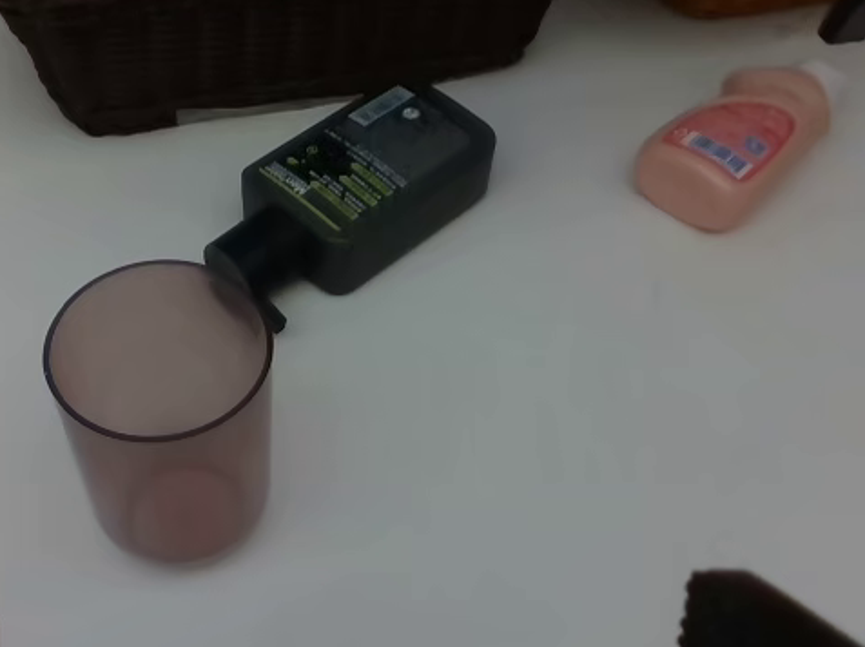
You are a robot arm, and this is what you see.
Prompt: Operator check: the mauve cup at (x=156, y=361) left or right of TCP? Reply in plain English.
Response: To bring the tool in line with the mauve cup at (x=156, y=361), nudge it left.

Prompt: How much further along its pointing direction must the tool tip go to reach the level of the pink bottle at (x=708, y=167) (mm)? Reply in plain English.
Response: Ignoring sideways offset, the pink bottle at (x=708, y=167) is ahead of the fingertips along the tool axis by 365 mm.

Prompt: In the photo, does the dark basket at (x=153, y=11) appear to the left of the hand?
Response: Yes.

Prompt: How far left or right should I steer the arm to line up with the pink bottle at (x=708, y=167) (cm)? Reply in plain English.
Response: Measured left/right from the fingertips, the pink bottle at (x=708, y=167) sits 17.2 cm right.

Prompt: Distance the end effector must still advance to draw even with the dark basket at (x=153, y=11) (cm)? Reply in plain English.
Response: Along the tool axis, the dark basket at (x=153, y=11) sits beyond the tool tip by 38.3 cm.

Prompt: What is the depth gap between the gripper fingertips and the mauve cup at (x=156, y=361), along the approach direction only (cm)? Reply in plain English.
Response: The approach-axis offset between the TCP and the mauve cup at (x=156, y=361) is 24.4 cm.

